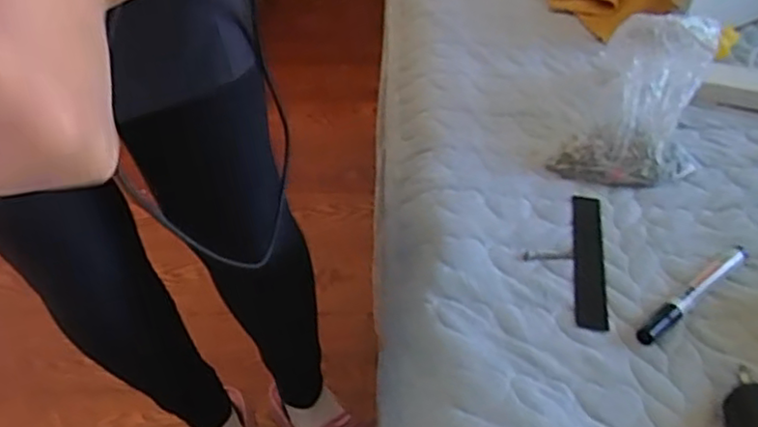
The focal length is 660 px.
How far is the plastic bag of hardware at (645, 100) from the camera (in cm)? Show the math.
Edge pixels: (653, 14), (617, 186)
True size across the view ~ 16.4 cm
Apparent size = sqrt((653 - 617)**2 + (186 - 14)**2) = 176 px
Distance from the camera = focal length * true size / apparent size = 660 * 16.4 / 176 = 61.5 cm
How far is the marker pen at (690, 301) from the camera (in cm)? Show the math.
Edge pixels: (638, 342), (743, 248)
True size across the view ~ 10.5 cm
Apparent size = sqrt((743 - 638)**2 + (342 - 248)**2) = 141 px
Distance from the camera = focal length * true size / apparent size = 660 * 10.5 / 141 = 49.1 cm
